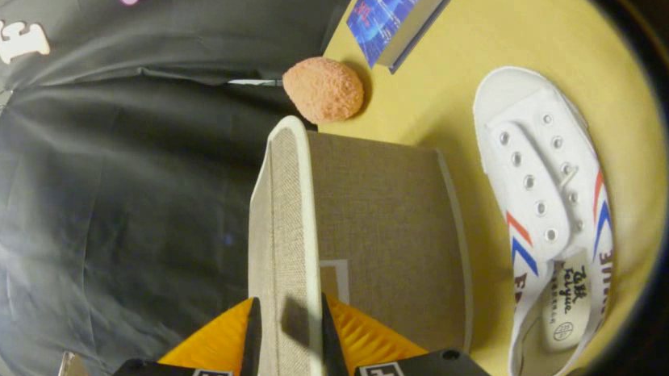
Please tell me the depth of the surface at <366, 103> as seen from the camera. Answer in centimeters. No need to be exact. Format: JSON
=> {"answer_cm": 38}
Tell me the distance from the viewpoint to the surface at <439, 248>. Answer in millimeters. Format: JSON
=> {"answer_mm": 174}
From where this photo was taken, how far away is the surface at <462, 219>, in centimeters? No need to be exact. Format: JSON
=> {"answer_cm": 20}
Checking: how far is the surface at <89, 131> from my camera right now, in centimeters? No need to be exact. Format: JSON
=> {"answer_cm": 51}
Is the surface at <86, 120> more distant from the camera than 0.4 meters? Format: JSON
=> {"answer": true}
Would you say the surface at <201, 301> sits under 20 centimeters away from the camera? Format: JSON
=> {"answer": false}
